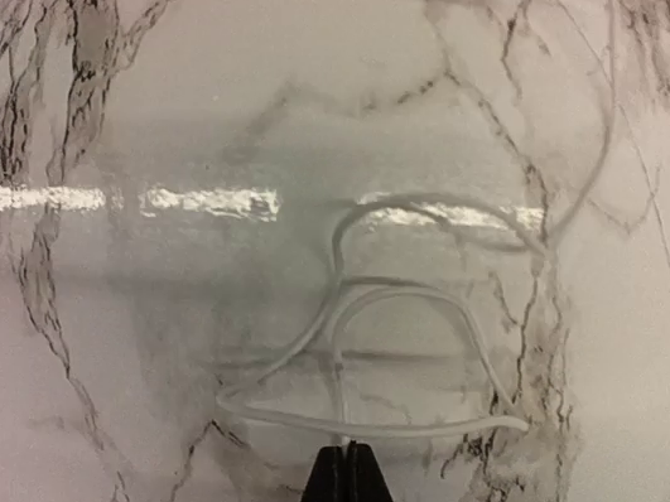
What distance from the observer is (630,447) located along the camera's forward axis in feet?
0.341

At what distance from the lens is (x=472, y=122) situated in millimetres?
94

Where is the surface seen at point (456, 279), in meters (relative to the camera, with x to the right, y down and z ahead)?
(0.028, 0.007, 0.097)

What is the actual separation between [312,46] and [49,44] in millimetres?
69

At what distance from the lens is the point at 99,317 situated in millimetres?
94

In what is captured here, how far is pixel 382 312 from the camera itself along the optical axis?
96 millimetres

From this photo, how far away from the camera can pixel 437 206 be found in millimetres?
95

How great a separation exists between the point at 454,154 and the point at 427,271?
2.7 cm

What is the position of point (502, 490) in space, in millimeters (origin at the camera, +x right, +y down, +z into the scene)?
(46, 67, 102)

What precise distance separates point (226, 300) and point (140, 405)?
1.43 inches

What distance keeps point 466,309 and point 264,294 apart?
0.046 metres

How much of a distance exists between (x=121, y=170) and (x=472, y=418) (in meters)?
0.103

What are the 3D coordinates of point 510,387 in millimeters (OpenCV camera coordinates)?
(44, 34, 100)

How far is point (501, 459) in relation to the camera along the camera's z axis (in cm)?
10.1

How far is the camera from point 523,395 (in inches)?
3.94

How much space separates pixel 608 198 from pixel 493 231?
1.39 inches

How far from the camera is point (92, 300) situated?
93 mm

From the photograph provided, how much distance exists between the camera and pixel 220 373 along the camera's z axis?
0.315 ft
